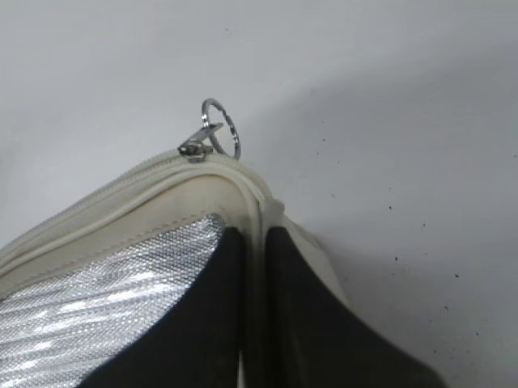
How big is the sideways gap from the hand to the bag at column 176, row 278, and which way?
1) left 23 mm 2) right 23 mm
1
